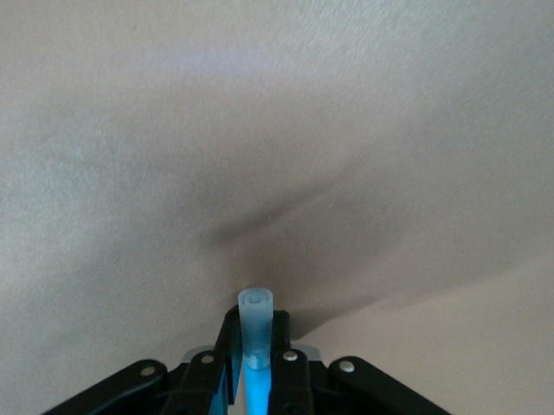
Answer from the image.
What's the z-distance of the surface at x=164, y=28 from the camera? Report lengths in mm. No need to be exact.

115 millimetres

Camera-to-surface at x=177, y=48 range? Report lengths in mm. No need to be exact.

117 millimetres

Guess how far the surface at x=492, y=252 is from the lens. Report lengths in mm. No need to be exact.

148 millimetres

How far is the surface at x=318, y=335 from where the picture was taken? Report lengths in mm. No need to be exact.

162 millimetres

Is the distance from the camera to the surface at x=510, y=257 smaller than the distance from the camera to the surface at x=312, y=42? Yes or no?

No

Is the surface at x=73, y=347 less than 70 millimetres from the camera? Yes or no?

No

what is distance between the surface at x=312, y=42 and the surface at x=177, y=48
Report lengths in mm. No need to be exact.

47 millimetres

